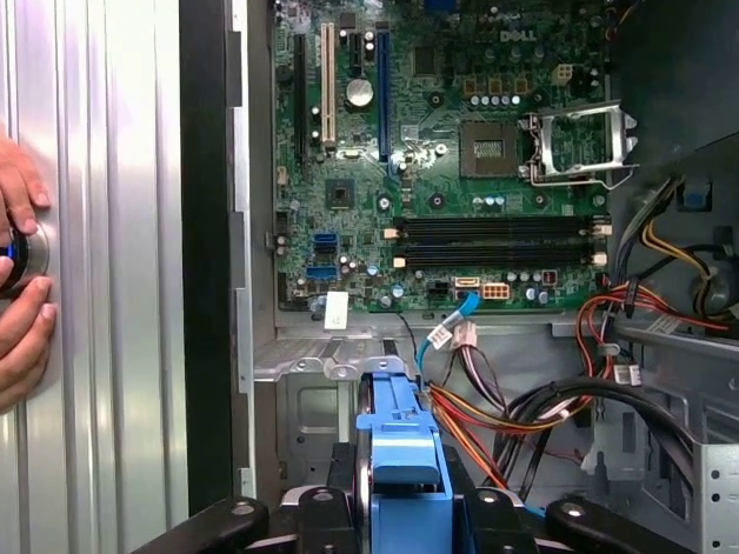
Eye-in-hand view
What's the distance from my viewpoint to the spot at (258, 52)?
A. 311 millimeters
B. 146 millimeters
C. 661 millimeters
D. 1407 millimeters

A

What's the distance from my viewpoint to the spot at (580, 505)?
A. 107 millimeters
B. 208 millimeters
C. 405 millimeters

A

What's the distance from my viewpoint to the disk at (401, 448)?
A. 124 millimeters
B. 175 millimeters

A

What's the distance from my viewpoint to the spot at (280, 205)?
A. 344 millimeters
B. 550 millimeters

A

What's the distance from my viewpoint to the spot at (645, 221)?
A. 637 millimeters
B. 324 millimeters
C. 1250 millimeters
D. 2453 millimeters

B

